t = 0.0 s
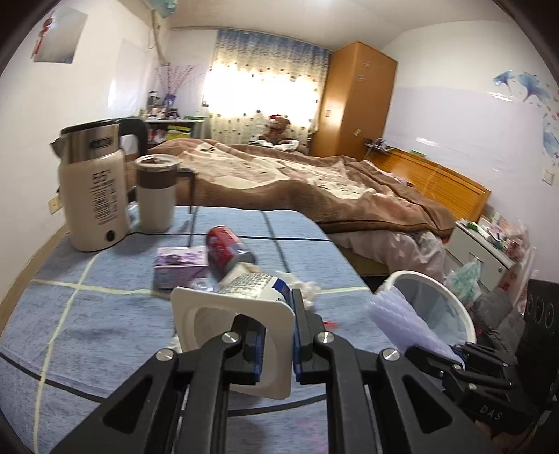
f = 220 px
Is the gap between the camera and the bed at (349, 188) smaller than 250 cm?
yes

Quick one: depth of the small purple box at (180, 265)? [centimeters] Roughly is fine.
approximately 25 cm

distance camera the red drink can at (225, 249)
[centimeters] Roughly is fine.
approximately 29 cm

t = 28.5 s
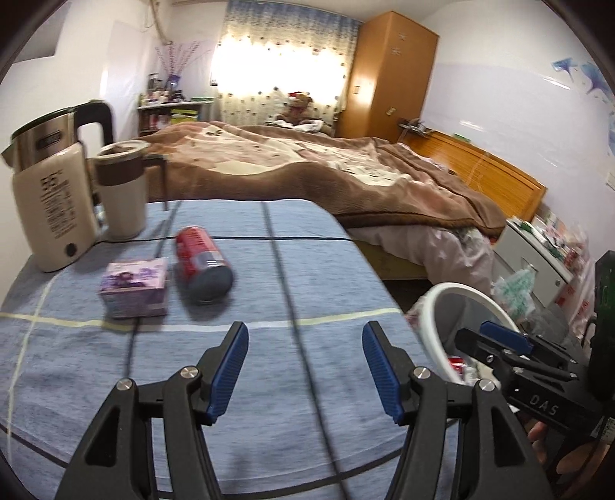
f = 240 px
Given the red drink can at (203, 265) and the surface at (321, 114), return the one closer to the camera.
the red drink can at (203, 265)

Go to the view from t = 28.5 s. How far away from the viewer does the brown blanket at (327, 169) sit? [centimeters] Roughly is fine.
approximately 64 cm

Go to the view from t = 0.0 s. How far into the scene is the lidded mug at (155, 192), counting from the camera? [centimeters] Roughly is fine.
approximately 32 cm

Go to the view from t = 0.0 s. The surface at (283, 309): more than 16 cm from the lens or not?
no

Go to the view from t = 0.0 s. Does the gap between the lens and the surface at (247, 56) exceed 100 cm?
yes

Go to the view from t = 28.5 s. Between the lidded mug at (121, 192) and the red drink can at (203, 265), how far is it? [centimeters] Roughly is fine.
approximately 18 cm

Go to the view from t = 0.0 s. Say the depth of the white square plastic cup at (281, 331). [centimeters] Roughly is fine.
approximately 8 cm

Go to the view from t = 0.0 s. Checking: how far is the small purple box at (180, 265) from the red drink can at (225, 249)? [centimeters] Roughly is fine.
approximately 7 cm

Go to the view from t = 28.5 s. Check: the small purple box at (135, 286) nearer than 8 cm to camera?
no

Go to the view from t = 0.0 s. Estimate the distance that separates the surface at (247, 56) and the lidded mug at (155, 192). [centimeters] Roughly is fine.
approximately 274 cm

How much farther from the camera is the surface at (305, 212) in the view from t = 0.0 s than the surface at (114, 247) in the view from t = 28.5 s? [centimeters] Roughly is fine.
45 cm

